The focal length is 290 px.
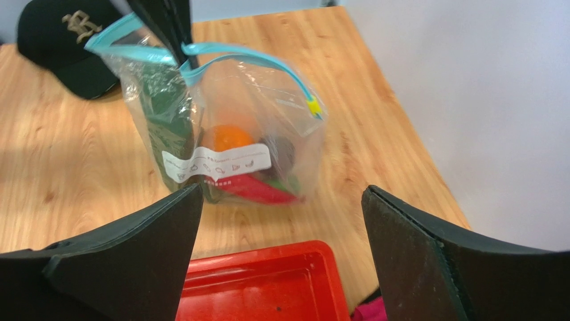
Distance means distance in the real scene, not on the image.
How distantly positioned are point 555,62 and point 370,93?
27.9 cm

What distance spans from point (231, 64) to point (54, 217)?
364 mm

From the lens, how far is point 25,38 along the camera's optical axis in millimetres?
470

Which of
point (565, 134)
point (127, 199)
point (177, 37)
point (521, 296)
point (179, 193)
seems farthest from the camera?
point (127, 199)

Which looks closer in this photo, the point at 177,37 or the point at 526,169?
the point at 177,37

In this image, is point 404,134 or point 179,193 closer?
point 179,193

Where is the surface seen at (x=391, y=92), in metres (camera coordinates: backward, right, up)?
(-0.547, 0.211, 0.127)

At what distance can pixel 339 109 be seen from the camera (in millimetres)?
520

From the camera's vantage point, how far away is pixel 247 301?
358mm

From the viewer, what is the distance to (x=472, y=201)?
0.415m

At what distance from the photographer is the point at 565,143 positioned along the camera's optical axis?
0.949 ft

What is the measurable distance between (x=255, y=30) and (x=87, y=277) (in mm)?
624

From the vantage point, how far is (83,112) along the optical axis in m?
0.485

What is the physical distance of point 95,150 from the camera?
45.2 centimetres

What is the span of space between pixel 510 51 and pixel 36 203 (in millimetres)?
645

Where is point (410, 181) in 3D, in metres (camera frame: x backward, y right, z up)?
(-0.458, 0.207, -0.035)

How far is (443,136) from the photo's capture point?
44.6cm
